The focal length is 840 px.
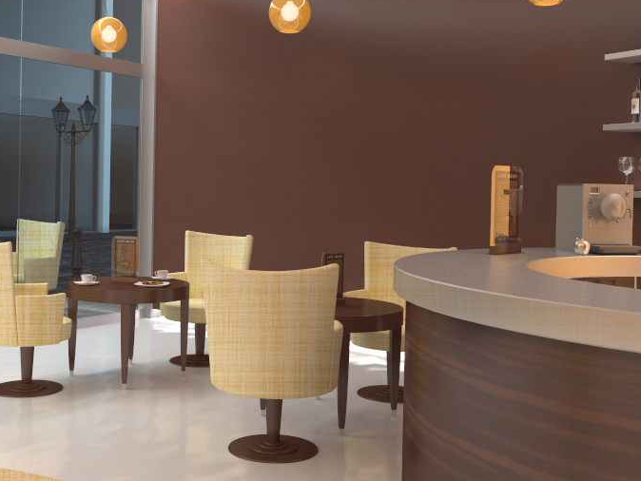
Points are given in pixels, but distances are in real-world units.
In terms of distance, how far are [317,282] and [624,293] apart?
1822mm

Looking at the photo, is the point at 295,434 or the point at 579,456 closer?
the point at 579,456

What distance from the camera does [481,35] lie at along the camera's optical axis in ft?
21.4

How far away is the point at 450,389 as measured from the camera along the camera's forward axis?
2.78 meters

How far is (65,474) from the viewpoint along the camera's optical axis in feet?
13.1

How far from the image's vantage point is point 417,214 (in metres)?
6.98

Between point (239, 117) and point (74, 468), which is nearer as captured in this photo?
point (74, 468)

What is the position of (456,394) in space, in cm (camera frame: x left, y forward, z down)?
(-43, 274, 49)

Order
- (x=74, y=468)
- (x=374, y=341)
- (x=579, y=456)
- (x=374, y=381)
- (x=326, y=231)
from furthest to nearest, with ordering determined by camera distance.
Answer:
1. (x=326, y=231)
2. (x=374, y=381)
3. (x=374, y=341)
4. (x=74, y=468)
5. (x=579, y=456)

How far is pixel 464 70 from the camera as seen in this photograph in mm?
6636

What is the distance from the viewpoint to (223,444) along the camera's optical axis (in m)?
4.58

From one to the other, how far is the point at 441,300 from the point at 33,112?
5662mm

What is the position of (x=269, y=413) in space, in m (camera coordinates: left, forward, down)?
(0.27, 4.49, 0.91)

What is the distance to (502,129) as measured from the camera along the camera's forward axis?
6.42 meters

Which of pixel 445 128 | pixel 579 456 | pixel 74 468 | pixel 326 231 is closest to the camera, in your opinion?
pixel 579 456

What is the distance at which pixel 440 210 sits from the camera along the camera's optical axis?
6.83 metres

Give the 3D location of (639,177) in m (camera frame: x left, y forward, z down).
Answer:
(-2.04, 5.58, -0.41)

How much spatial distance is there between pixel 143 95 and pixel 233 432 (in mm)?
4732

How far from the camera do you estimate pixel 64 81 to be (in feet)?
25.1

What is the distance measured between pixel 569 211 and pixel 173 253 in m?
5.03

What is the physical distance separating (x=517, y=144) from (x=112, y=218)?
4.06 m

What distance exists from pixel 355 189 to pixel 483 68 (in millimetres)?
1538

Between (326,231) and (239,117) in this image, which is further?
(239,117)
